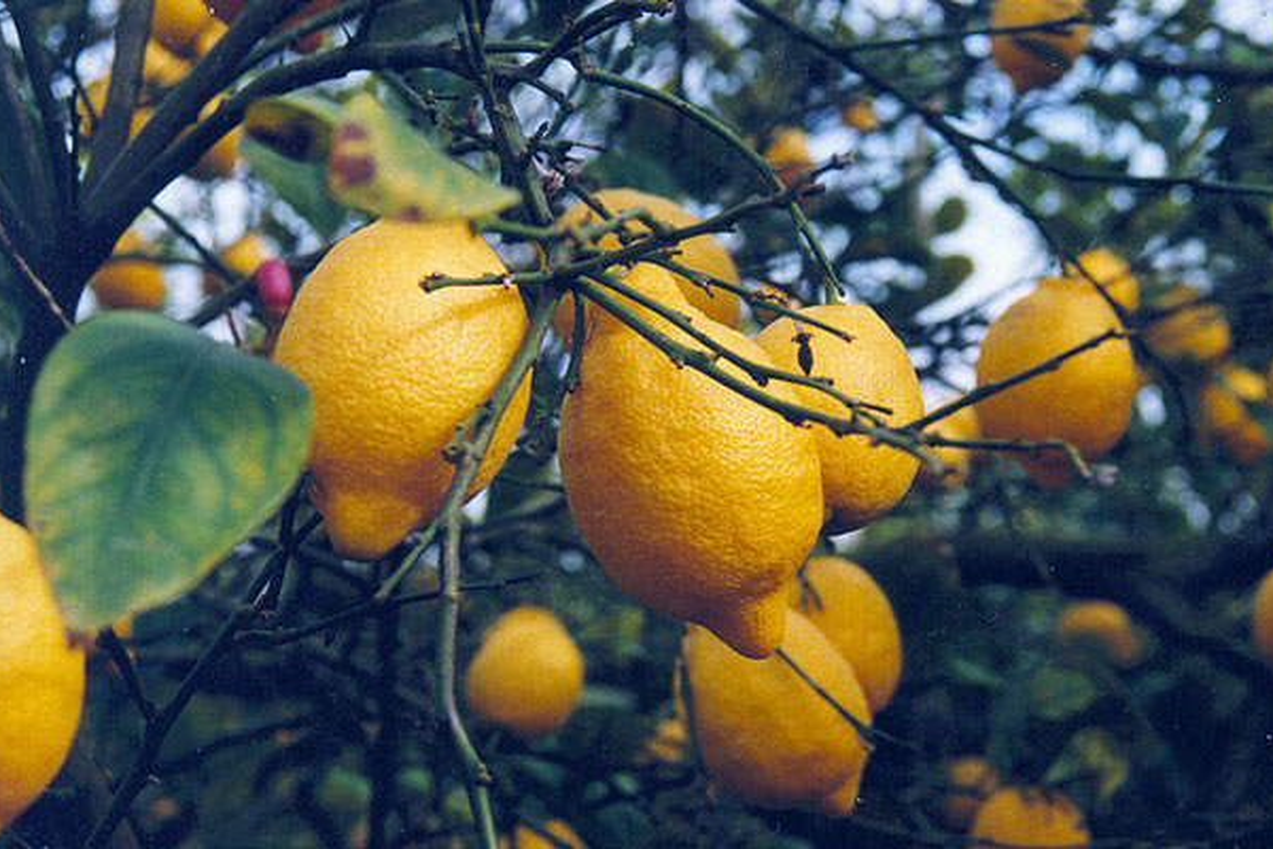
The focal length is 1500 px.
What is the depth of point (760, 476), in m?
0.401
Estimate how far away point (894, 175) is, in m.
0.972
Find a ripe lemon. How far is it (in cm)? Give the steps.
Position in the image: (686, 480)
Edge pixels: (601, 310), (771, 650)
Size in the image = sqrt((771 - 601)**2 + (650 - 310)**2) = 380 px
Actual size ~ 10.2 cm
Distance from the camera = focal length * actual size / size in the image = 1500 * 10.2 / 380 = 40.3 cm
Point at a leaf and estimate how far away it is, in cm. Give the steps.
Position in the image: (151, 461)
Edge pixels: (62, 610), (228, 347)
Size in the image = sqrt((228 - 62)**2 + (610 - 347)**2) = 311 px
Actual size ~ 6.5 cm
Distance from the camera = focal length * actual size / size in the image = 1500 * 6.5 / 311 = 31.4 cm
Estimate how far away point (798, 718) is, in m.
0.536
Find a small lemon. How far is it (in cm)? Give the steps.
Position in the image: (525, 673)
Edge pixels: (514, 733), (537, 608)
Size in the image = sqrt((537 - 514)**2 + (733 - 608)**2) = 127 px
Actual size ~ 6.8 cm
Distance from the camera = focal length * actual size / size in the image = 1500 * 6.8 / 127 = 80.3 cm
